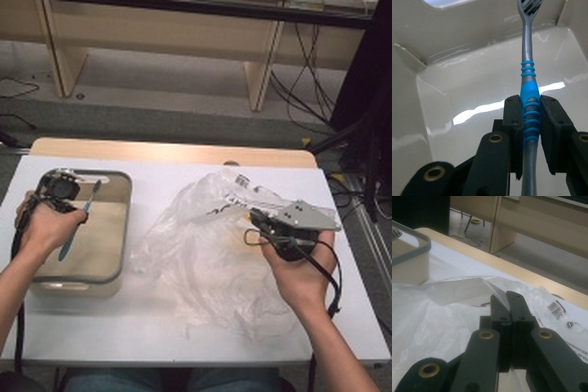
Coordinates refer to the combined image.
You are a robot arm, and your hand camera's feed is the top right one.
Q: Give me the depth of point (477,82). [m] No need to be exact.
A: Depth: 0.18 meters.
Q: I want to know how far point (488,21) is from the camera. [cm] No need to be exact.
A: Point (488,21) sits about 17 centimeters away.
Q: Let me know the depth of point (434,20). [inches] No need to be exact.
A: 6 inches from the camera.
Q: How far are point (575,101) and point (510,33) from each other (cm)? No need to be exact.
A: Best guess: 10 centimeters.
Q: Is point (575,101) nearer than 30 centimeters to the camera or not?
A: yes
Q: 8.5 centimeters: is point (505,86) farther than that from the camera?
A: yes
